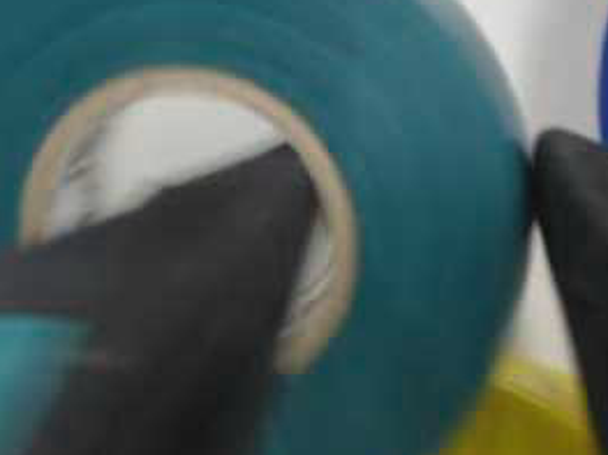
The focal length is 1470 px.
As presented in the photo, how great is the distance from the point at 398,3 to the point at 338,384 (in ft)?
0.111

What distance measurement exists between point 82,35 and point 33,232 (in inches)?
0.72

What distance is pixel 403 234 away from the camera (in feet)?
0.413

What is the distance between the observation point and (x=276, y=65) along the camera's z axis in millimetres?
123

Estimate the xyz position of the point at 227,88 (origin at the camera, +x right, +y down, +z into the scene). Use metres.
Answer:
(-0.006, -0.012, 0.124)

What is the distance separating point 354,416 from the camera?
131 mm

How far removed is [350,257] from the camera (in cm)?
12.7

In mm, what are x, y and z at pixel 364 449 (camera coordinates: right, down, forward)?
(5, 20, 132)

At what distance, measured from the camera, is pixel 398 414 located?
13.1cm

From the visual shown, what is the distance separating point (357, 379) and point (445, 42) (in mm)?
31

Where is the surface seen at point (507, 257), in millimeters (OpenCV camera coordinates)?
(18, 3, 128)

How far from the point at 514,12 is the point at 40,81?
0.084 meters

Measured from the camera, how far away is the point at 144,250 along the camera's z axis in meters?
0.099

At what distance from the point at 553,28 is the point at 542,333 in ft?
0.129

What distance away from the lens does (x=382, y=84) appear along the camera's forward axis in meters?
0.123

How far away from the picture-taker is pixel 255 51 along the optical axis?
0.123 metres

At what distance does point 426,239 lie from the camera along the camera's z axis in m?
0.126
